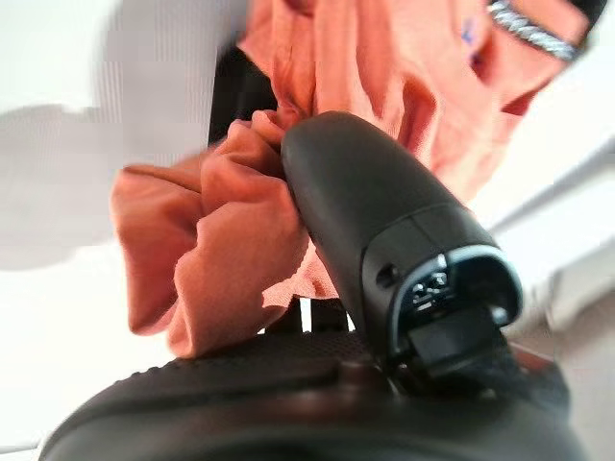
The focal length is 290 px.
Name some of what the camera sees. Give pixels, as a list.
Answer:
- orange garment (222, 241)

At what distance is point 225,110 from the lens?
0.27m

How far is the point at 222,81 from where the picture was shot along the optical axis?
250 millimetres
